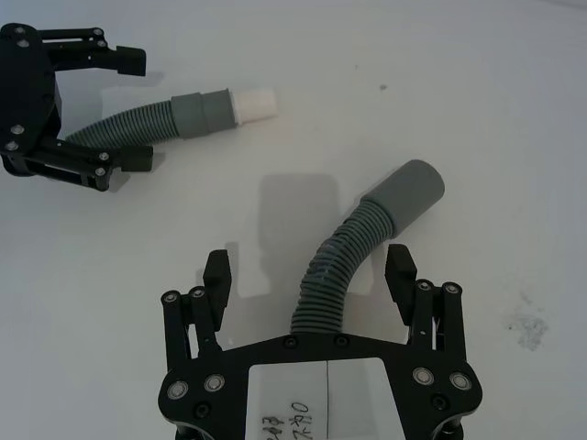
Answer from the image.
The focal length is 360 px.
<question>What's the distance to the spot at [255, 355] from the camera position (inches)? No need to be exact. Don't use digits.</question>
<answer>four inches</answer>
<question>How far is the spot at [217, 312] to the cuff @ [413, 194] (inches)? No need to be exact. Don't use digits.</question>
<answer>four inches</answer>
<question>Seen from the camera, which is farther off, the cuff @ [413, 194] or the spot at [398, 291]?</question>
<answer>the cuff @ [413, 194]</answer>
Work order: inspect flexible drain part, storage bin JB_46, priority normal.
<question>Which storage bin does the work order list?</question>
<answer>The work order lists storage bin JB_46.</answer>
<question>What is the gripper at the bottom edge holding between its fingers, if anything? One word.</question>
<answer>Nothing</answer>
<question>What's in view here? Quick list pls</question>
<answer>Two black grippers and grey corrugated hoses with smooth end fittings, one with a white tip, on a pale surface.</answer>
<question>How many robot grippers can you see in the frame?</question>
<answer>There are two grippers.</answer>
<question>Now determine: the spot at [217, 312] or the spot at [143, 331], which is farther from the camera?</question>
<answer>the spot at [143, 331]</answer>
